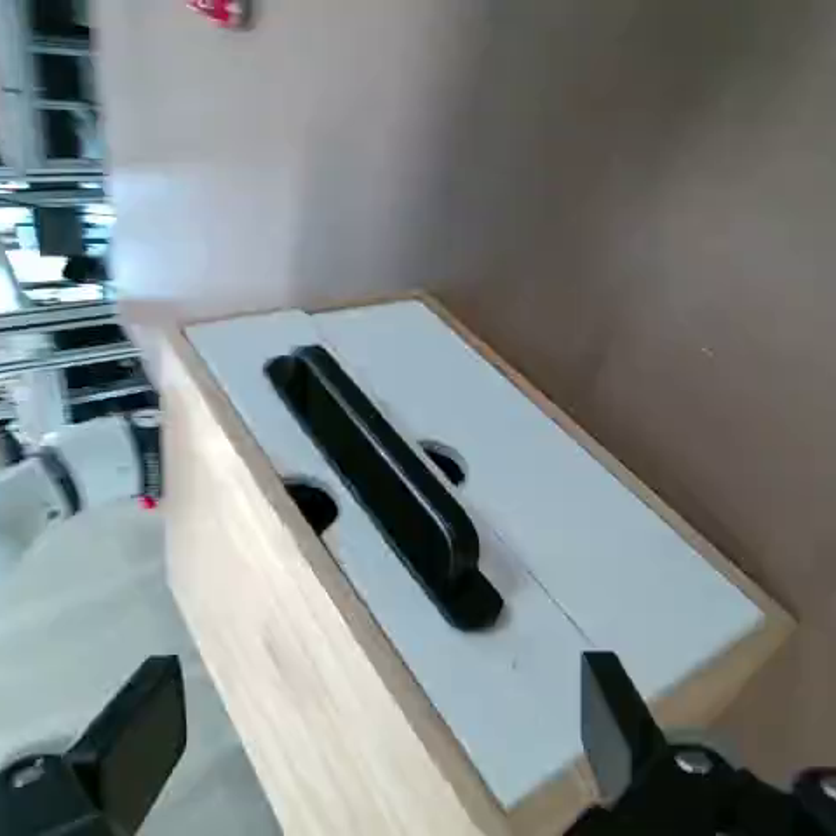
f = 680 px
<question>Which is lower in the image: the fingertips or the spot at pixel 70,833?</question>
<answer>the spot at pixel 70,833</answer>
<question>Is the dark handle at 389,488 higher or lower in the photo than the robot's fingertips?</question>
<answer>higher</answer>
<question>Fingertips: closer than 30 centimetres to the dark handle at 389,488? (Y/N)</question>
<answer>Y</answer>
